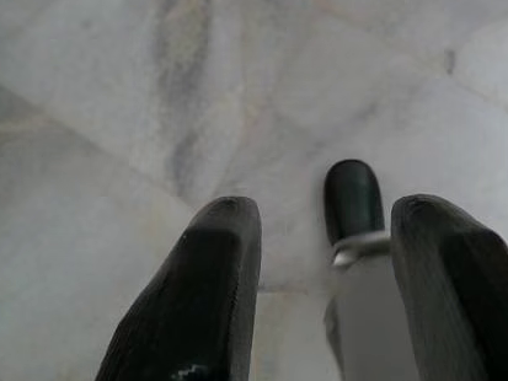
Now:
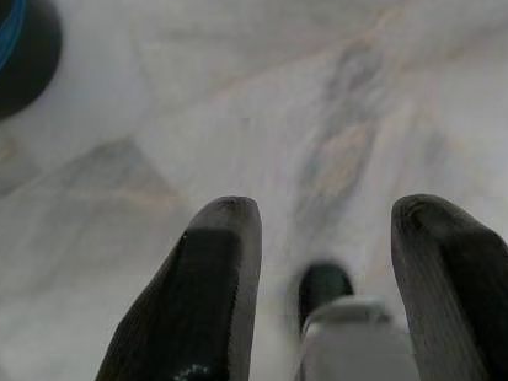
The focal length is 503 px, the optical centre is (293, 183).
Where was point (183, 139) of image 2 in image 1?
[34, 57]
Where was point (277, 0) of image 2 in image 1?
out of view
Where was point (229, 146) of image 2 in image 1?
[78, 49]
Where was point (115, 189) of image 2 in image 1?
out of view
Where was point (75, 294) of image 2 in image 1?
out of view
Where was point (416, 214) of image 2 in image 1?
on the gripper
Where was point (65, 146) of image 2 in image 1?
out of view
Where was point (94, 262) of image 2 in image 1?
out of view
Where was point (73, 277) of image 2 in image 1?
out of view
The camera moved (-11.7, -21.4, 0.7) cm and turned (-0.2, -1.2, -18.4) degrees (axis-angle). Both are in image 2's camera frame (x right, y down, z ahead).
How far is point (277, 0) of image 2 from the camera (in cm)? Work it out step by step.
In image 1: out of view, so can't triangulate
Depth ≈ 67.2 cm
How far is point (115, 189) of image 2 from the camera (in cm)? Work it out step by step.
In image 1: out of view, so can't triangulate
Depth ≈ 67.1 cm
